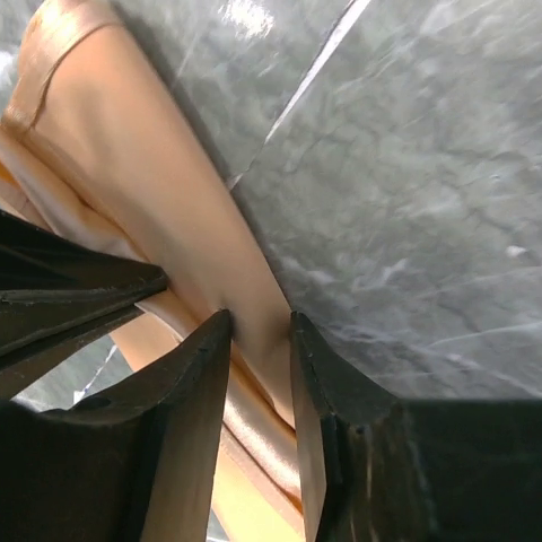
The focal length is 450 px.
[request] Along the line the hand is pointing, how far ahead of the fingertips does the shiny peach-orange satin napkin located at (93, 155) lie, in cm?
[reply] 4.5 centimetres
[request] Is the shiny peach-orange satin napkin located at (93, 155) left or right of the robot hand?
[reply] Left
